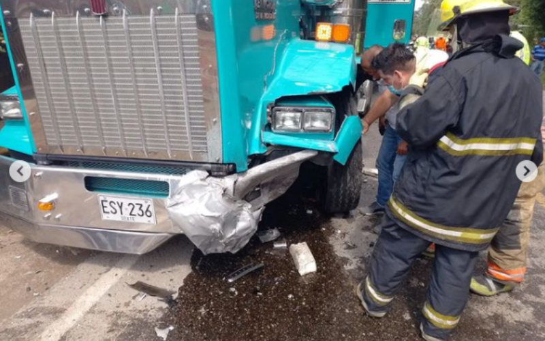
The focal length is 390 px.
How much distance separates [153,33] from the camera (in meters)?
2.28

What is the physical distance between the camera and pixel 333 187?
3553mm

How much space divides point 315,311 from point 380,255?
618mm

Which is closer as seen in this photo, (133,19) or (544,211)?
(133,19)

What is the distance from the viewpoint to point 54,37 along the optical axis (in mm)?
2434

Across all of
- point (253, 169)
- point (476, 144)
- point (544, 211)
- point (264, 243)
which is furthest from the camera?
point (544, 211)

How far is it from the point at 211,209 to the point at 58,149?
1.30 meters

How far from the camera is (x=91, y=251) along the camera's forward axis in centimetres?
348

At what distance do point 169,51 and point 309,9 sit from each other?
2338 mm

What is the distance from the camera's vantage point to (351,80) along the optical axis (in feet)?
9.89

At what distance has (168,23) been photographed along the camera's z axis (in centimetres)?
225

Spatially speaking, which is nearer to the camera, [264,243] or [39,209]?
[39,209]

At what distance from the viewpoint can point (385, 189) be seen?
3.98 m

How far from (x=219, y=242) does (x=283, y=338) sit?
744mm

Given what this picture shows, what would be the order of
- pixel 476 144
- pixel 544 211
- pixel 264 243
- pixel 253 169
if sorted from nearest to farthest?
pixel 476 144 → pixel 253 169 → pixel 264 243 → pixel 544 211

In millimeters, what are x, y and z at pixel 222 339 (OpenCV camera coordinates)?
(-317, 1073, 2479)

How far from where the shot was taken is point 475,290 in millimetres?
2932

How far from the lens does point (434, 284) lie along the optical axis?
7.92 feet

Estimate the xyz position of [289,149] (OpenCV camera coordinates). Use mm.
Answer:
(115, -143, 2688)

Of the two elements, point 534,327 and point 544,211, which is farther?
point 544,211

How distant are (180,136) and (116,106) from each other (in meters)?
0.46

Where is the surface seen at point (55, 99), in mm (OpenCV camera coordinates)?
(-1463, -480, 2637)

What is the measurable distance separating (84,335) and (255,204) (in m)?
1.38
